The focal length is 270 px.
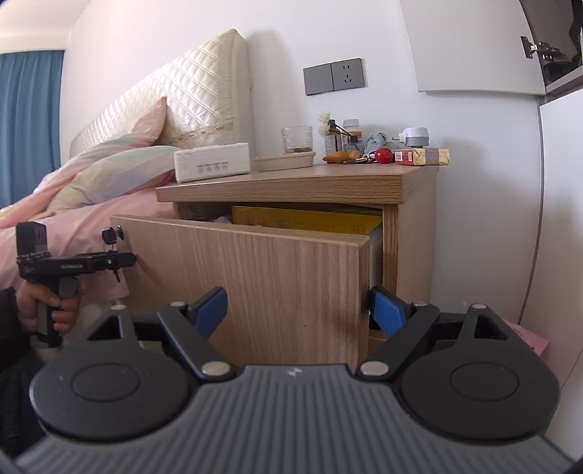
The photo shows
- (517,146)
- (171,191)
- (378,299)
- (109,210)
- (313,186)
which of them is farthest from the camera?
(517,146)

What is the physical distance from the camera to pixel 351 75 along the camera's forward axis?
25.37 inches

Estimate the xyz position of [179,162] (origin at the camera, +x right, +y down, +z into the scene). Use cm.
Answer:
(-20.6, -11.2, 44.0)

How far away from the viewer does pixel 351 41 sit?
0.612 m

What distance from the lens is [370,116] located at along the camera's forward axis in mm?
656

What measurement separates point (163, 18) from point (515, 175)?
1521mm

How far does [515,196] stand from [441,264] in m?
0.282

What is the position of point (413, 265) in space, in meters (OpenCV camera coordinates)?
(0.145, 0.049, 0.310)

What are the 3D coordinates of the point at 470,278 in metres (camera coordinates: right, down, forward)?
(0.481, 0.145, 0.628)

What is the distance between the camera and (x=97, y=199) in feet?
1.635

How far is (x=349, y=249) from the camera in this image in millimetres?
115

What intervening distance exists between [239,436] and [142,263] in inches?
12.72

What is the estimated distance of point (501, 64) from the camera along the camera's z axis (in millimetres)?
420

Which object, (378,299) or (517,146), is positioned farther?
(517,146)

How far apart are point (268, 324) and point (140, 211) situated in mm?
464

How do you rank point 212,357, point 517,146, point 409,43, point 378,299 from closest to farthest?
1. point 212,357
2. point 378,299
3. point 517,146
4. point 409,43

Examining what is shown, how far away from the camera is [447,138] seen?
1.884 feet

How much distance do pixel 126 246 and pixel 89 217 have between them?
17.1cm

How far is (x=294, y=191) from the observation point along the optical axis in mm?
268

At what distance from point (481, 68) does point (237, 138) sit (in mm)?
697

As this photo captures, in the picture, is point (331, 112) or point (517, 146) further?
point (331, 112)

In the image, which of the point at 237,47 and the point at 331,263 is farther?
the point at 237,47

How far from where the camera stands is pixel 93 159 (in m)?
0.560
